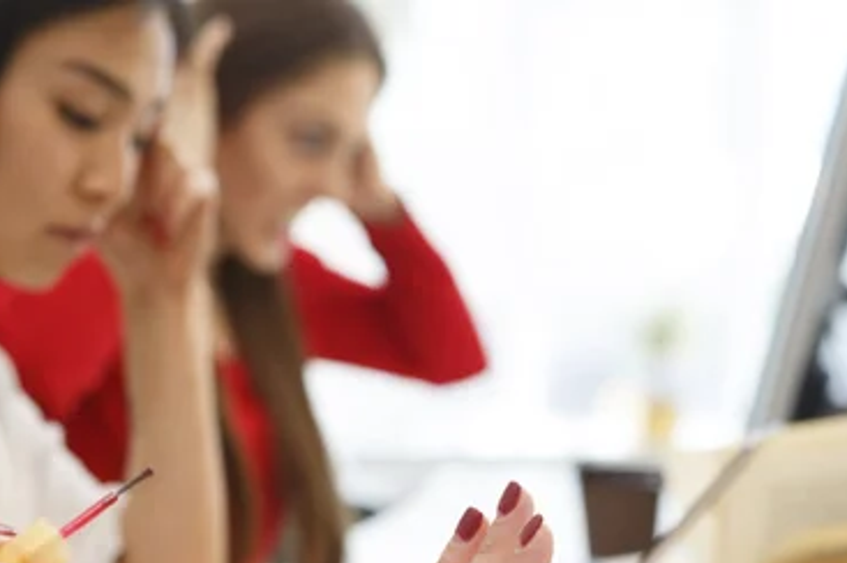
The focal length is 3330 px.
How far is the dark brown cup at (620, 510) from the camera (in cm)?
222.0
